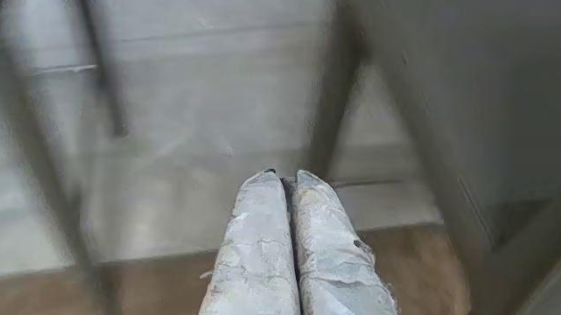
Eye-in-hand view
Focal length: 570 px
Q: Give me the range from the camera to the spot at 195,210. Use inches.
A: around 41.4 inches
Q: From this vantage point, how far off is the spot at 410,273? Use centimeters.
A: around 99.2 centimeters
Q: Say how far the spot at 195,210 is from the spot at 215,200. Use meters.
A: around 0.044 meters
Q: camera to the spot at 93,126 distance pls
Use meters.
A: around 1.180 meters
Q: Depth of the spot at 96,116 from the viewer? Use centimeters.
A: around 120.0 centimeters
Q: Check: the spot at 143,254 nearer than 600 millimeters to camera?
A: nope
